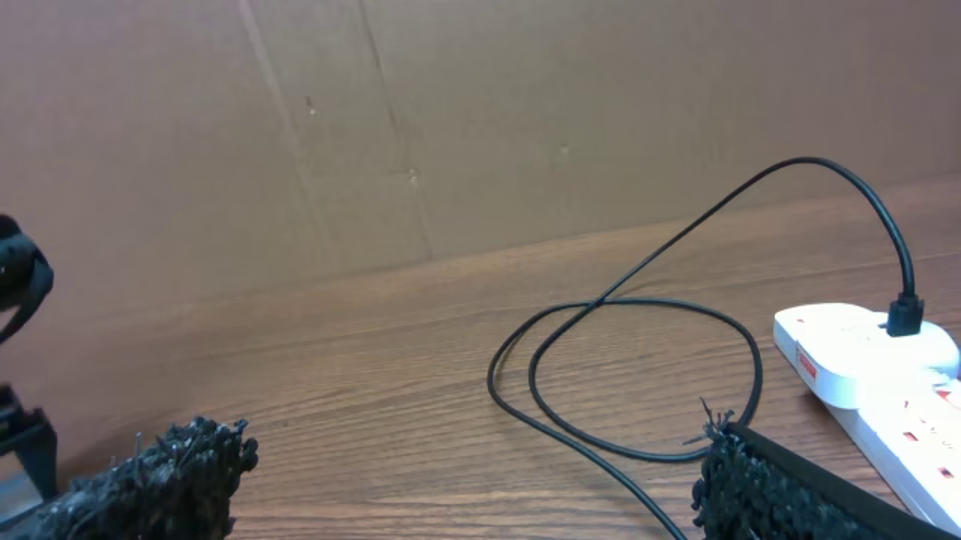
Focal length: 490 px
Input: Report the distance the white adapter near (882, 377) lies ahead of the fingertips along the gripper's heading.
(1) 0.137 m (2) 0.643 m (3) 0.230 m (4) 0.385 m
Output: (1)
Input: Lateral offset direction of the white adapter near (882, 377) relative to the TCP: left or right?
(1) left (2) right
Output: (2)
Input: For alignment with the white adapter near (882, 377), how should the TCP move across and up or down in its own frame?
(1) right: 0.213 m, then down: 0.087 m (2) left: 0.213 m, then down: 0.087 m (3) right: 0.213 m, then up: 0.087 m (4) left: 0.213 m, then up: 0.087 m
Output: (1)
